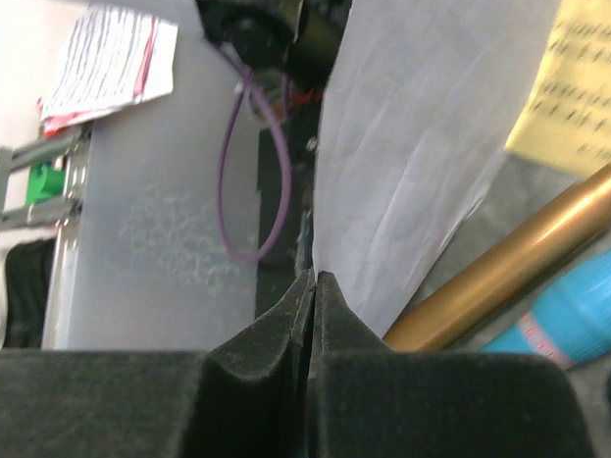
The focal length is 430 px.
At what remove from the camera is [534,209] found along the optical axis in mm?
270

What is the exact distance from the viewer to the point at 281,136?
0.409m

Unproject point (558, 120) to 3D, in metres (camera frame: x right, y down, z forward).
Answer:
(0.167, -0.072, 0.269)

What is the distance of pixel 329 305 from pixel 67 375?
0.078 m

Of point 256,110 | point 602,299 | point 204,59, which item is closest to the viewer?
point 602,299

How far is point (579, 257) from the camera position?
9.79 inches

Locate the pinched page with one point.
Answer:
[400, 161]

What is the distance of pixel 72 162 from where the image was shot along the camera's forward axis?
722mm

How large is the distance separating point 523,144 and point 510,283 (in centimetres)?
10.0

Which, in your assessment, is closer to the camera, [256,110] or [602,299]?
[602,299]

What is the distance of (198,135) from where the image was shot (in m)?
0.514

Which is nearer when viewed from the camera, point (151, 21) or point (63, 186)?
point (151, 21)

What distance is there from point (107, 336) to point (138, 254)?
0.122 meters

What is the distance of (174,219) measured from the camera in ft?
1.706

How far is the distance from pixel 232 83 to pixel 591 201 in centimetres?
38.4

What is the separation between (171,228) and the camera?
20.52 inches

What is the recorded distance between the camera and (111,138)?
649mm

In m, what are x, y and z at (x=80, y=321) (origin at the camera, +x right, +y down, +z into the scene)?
(-0.320, 0.132, 0.627)
